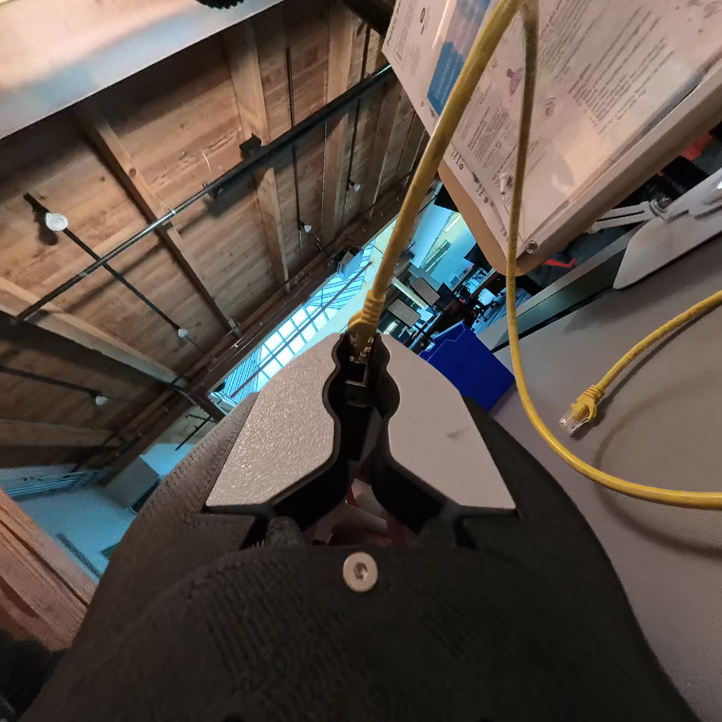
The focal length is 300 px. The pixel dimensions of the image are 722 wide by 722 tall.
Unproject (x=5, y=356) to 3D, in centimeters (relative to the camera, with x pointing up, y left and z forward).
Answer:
(4.2, 317.2, 269.9)

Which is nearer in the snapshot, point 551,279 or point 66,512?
point 551,279

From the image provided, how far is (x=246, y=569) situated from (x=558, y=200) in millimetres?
365

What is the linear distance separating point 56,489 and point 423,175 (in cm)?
568.5

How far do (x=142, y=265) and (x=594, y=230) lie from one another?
3.941 meters

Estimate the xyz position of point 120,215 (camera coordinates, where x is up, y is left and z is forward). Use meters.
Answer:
(1.276, 2.103, 2.653)

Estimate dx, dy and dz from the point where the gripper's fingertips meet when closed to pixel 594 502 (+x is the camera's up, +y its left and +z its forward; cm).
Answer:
(-8.8, -13.2, 2.7)

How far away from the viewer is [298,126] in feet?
9.858

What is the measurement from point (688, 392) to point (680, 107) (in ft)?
0.610

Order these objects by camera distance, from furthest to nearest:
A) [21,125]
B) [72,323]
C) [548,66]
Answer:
[72,323]
[21,125]
[548,66]

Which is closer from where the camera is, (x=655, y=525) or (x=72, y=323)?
(x=655, y=525)

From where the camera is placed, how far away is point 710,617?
0.103m

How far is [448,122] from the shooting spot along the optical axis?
91mm

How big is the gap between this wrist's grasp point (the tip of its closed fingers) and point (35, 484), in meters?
5.216

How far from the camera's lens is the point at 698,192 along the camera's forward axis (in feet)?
1.079

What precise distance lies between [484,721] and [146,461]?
20.174 feet

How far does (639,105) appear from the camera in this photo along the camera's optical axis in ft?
0.728

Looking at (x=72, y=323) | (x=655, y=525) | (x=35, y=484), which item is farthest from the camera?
(x=35, y=484)

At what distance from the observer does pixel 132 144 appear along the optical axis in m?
2.359

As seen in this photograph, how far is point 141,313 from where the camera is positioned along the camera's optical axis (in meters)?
3.654

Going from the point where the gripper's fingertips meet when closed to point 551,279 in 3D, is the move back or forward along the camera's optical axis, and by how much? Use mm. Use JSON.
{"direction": "forward", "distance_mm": 2334}

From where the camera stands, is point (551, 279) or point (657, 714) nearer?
point (657, 714)

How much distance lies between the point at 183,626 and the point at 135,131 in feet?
10.992

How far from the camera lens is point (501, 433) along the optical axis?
0.081m

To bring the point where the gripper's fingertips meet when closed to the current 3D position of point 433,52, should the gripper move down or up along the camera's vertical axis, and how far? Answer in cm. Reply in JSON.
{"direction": "up", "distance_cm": 38.5}

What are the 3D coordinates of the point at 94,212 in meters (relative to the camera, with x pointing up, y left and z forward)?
(1.213, 2.182, 2.477)

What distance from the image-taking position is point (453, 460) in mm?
74
